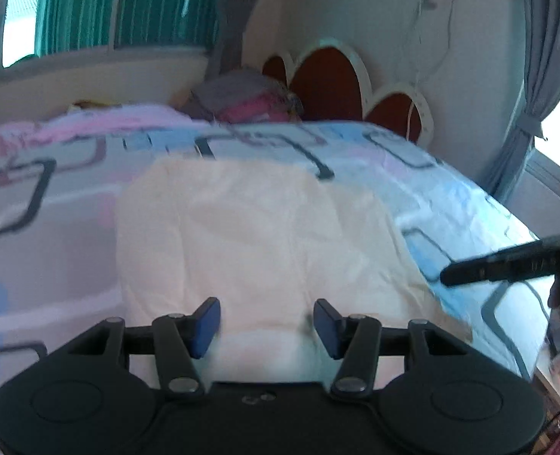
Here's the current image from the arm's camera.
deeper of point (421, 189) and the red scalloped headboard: the red scalloped headboard
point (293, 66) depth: 65.4 inches
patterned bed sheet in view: yes
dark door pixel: not in frame
